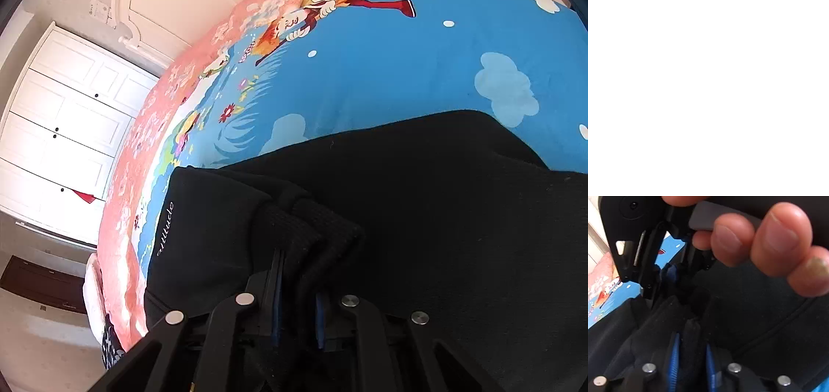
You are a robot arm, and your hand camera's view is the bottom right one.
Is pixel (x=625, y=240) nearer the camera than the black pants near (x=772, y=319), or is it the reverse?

pixel (x=625, y=240)

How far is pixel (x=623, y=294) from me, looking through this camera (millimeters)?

~377 mm

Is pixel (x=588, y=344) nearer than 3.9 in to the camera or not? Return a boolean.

false

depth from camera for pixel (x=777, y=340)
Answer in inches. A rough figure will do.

~4 in

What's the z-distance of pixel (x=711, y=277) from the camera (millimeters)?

~197 mm

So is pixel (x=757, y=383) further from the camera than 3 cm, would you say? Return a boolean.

true

